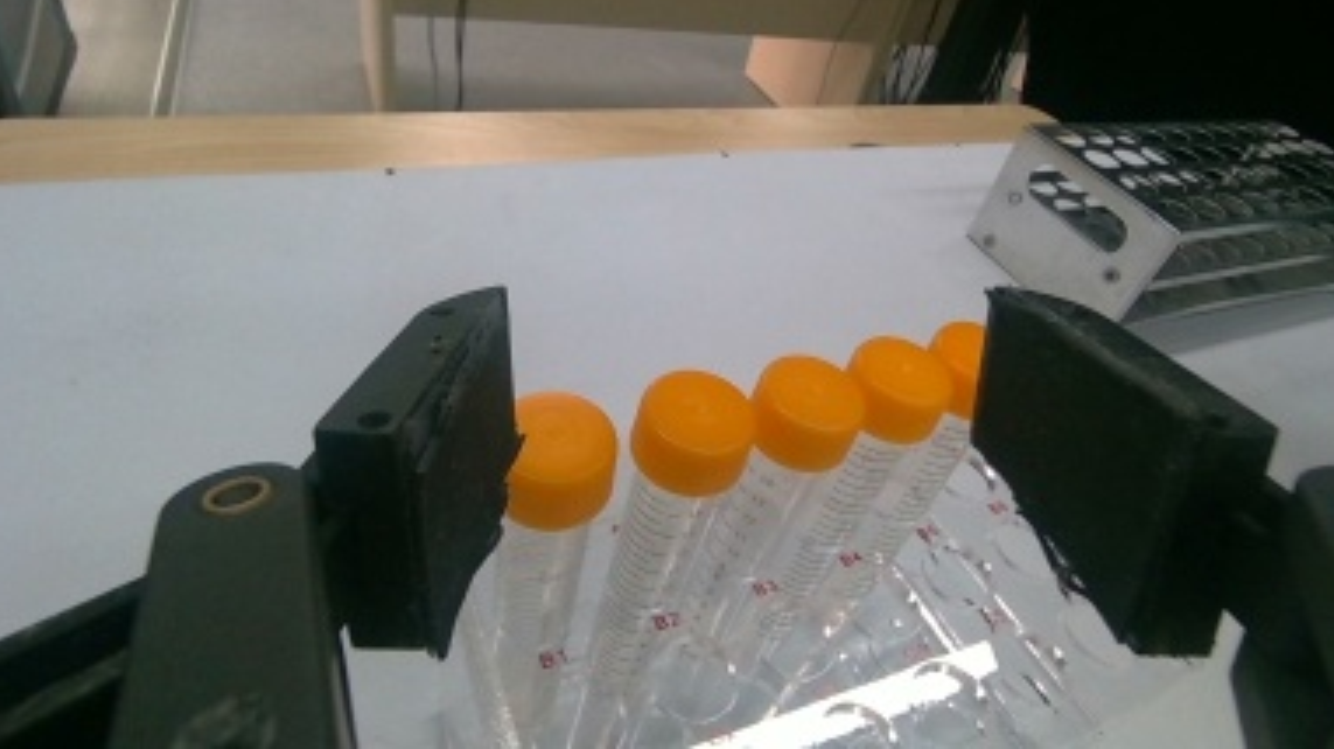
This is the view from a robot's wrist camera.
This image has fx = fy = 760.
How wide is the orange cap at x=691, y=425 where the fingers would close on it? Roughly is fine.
19 millimeters
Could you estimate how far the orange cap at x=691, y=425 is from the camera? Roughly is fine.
130 millimeters
